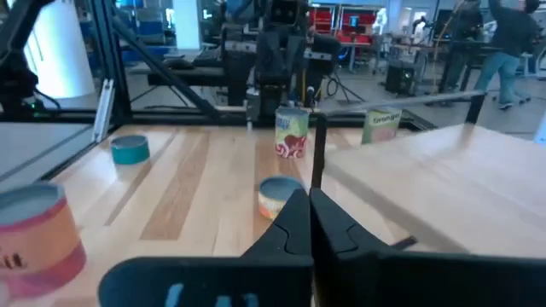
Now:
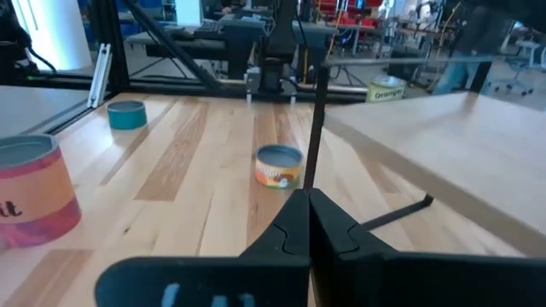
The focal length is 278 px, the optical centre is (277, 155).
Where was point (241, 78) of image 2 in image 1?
[241, 104]
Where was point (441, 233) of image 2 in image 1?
hidden
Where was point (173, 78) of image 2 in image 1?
[174, 108]
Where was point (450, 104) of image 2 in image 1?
[446, 138]
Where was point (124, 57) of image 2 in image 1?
[126, 91]
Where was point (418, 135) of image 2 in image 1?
[416, 180]
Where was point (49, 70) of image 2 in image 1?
[55, 107]
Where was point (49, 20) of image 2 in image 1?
[54, 51]
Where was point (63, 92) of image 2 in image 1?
[67, 127]
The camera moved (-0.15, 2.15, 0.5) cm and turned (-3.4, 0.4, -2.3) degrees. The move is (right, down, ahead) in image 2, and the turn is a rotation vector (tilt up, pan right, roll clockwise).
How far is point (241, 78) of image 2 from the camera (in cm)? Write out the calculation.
Same point in image 1: (241, 104)
Lens distortion: small
Without the rotation = (241, 104) rotated by (3.4, -0.4, 2.3) degrees = (241, 85)
Disparity in y = 85 - 78 = 7 px, too small to triangulate
Depth by eye: about 112.0 cm
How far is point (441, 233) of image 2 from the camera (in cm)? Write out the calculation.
Same point in image 1: hidden, so can't triangulate
Depth by eye: about 30.7 cm
